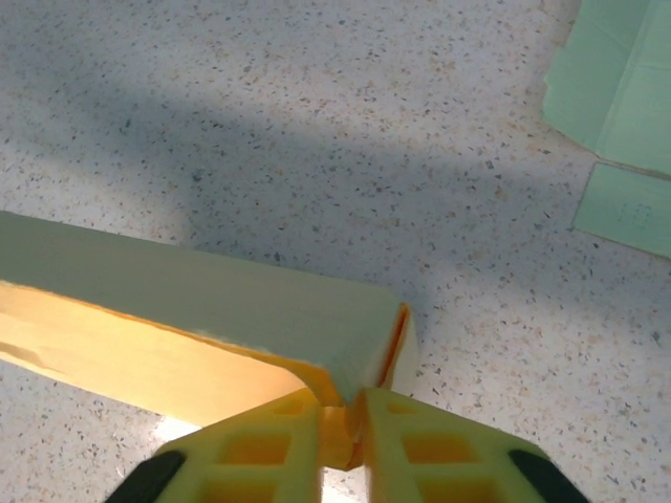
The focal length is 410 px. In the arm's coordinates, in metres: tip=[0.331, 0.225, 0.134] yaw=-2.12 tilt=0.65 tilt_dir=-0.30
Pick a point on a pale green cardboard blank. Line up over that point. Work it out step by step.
Pale green cardboard blank: at (609, 79)
Going straight down, the gripper lands at: (343, 408)
Offset right in the picture ≈ 0.115 m
Offset up in the picture ≈ 0.137 m
Picture right, in the arm's axes = (cos(yaw), sin(yaw)) = (cos(-2.12), sin(-2.12)) = (-0.522, -0.853)
Picture up, in the arm's axes = (-sin(yaw), cos(yaw)) = (0.853, -0.522)
Move = offset right × picture right + offset up × picture up = 0.115 × (-0.522, -0.853) + 0.137 × (0.853, -0.522) = (0.057, -0.170) m
New position = tip + move = (0.331, 0.225) + (0.057, -0.170) = (0.388, 0.055) m
Distance to move = √(0.057² + (-0.170)²) = 0.179 m
Lined up before the move (within 0.02 m)? 0.179 ≥ 0.02, so no
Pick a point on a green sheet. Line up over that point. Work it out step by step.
Green sheet: at (625, 206)
Going straight down, the gripper lands at: (343, 408)
Offset right in the picture ≈ 0.118 m
Offset up in the picture ≈ 0.073 m
Picture right, in the arm's axes = (cos(yaw), sin(yaw)) = (cos(-2.12), sin(-2.12)) = (-0.522, -0.853)
Picture up, in the arm's axes = (-sin(yaw), cos(yaw)) = (0.853, -0.522)
Move = offset right × picture right + offset up × picture up = 0.118 × (-0.522, -0.853) + 0.073 × (0.853, -0.522) = (0.001, -0.139) m
New position = tip + move = (0.331, 0.225) + (0.001, -0.139) = (0.332, 0.086) m
Distance to move = √(0.001² + (-0.139)²) = 0.139 m
Lined up before the move (within 0.02 m)? 0.139 ≥ 0.02, so no
